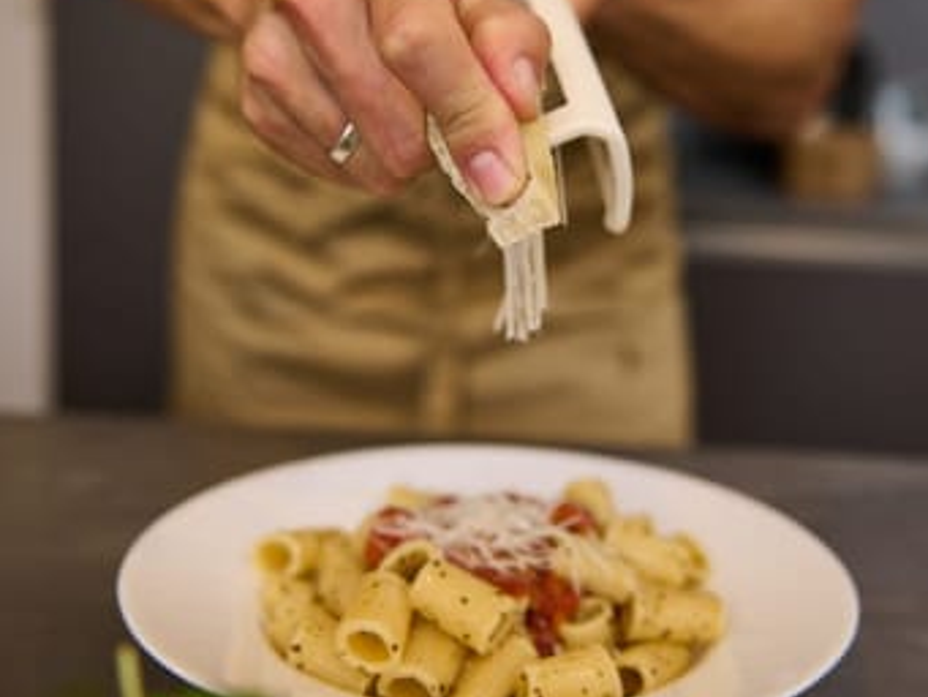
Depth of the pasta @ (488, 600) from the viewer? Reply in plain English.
In camera coordinates, the pasta @ (488, 600) has a depth of 0.882m.
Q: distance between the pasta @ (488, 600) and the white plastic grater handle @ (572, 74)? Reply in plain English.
The 3D distance between the pasta @ (488, 600) and the white plastic grater handle @ (572, 74) comes to 0.191m.
